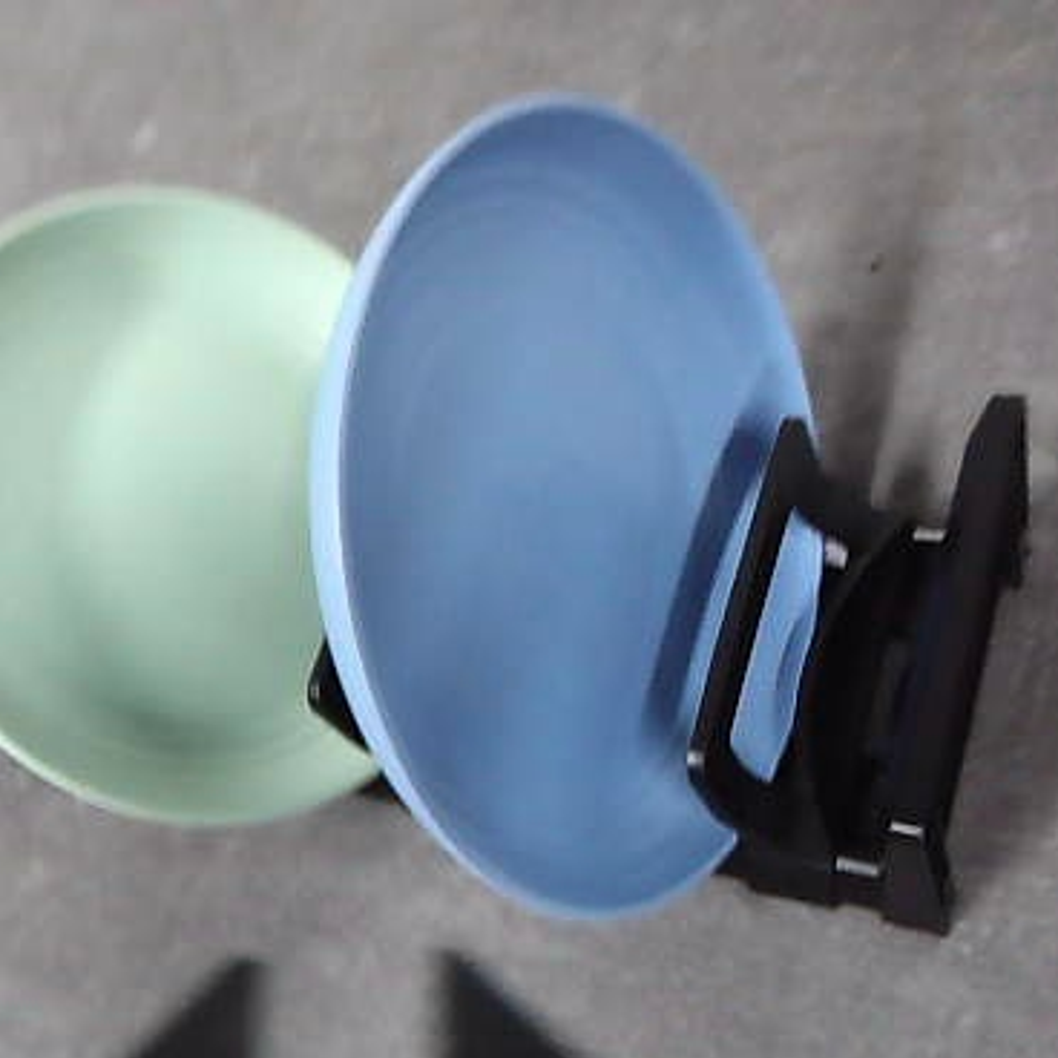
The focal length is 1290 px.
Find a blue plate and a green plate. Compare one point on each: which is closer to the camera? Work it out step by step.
Blue plate: pixel (564, 375), depth ≈ 33.0 cm
Green plate: pixel (99, 401), depth ≈ 41.7 cm
Comparison: 33.0 < 41.7
Closer: blue plate
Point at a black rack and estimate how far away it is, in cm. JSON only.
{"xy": [852, 817], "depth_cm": 35.3}
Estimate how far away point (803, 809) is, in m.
0.349
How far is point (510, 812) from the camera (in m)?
0.314
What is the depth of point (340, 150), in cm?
59.5
